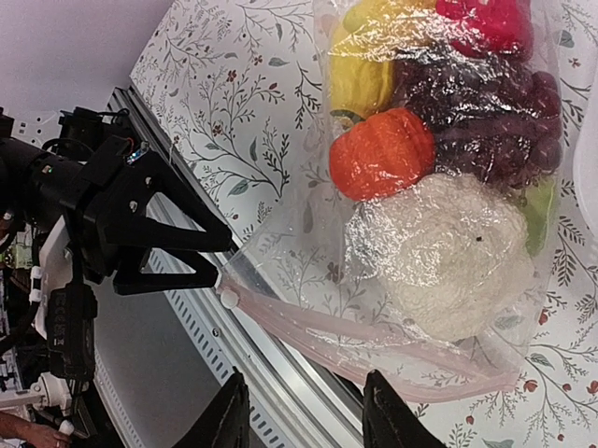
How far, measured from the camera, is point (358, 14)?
0.193 m

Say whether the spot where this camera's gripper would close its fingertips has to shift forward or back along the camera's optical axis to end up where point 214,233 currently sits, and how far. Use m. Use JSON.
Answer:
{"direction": "forward", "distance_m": 0.096}

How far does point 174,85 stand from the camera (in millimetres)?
465

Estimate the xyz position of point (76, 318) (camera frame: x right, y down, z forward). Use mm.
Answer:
(-119, 51, 135)

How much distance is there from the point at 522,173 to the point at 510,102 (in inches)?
1.73

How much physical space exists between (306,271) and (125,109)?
0.526 metres

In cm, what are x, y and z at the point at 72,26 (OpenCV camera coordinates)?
(-47.4, -40.7, 45.5)

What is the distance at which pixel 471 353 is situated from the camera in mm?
211

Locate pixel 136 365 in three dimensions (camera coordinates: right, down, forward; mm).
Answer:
(-287, 251, 470)

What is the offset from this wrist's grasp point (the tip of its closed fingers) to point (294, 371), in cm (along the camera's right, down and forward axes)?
(-0.7, 9.7, 20.4)

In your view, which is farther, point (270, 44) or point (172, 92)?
point (172, 92)

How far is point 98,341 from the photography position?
22.52 inches

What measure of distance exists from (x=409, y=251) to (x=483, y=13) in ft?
0.525

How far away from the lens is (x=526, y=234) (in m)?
0.163

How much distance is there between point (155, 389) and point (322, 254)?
0.384m

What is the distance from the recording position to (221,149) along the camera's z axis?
38.0 centimetres

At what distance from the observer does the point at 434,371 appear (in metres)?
0.225

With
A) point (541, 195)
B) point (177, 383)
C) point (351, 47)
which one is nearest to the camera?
point (541, 195)

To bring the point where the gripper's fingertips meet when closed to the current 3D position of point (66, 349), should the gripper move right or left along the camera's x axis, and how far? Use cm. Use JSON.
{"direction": "left", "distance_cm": 12.0}

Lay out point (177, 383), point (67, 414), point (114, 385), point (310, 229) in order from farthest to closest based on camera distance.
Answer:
point (67, 414) → point (114, 385) → point (177, 383) → point (310, 229)

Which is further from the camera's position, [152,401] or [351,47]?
[152,401]

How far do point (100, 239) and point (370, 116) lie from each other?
0.183 m

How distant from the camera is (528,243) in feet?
0.545

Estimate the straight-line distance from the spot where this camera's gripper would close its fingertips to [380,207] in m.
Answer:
0.135

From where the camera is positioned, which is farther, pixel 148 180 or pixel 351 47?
pixel 351 47

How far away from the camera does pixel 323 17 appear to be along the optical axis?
312 millimetres

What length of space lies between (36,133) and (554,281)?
0.642m
